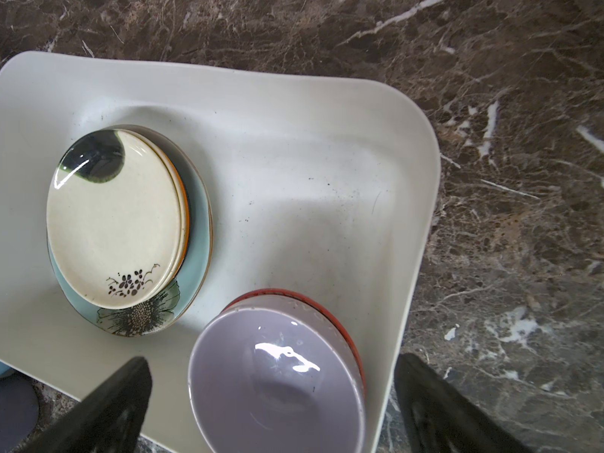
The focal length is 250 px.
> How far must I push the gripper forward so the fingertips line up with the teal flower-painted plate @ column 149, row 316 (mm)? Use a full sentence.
The forward distance from the fingertips along the gripper's pointing direction to the teal flower-painted plate is 129 mm.
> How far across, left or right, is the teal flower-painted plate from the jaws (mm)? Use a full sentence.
The TCP must translate sideways to align with the teal flower-painted plate, by 122 mm left.
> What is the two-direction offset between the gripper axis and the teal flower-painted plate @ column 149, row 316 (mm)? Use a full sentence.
Aligning the claw with the teal flower-painted plate @ column 149, row 316 in the tool frame takes 122 mm left and 105 mm down.
